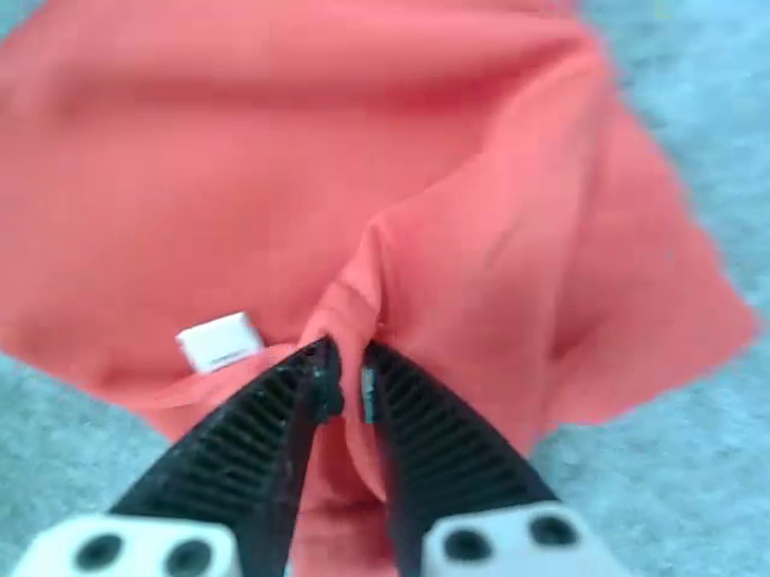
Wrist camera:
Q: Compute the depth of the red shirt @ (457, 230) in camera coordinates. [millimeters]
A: 148
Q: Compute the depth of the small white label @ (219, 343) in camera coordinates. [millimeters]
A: 157
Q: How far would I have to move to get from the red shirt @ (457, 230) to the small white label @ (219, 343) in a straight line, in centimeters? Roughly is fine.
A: 7
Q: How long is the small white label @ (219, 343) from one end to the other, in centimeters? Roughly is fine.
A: 2
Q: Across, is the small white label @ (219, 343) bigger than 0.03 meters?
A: No
